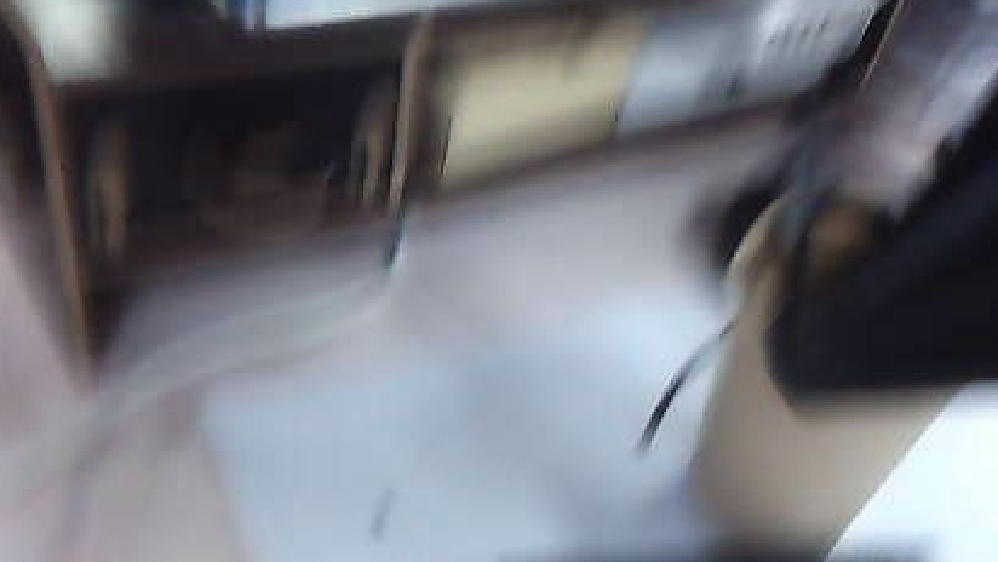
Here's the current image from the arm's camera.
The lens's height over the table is 0.281m.
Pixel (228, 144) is 0.080m above the table.
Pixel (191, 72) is 0.106m above the table.
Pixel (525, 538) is 0.000m above the table.
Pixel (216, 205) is 0.065m above the table.
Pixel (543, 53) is 0.085m above the table.
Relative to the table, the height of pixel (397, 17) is 0.112m.
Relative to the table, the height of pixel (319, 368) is 0.000m.
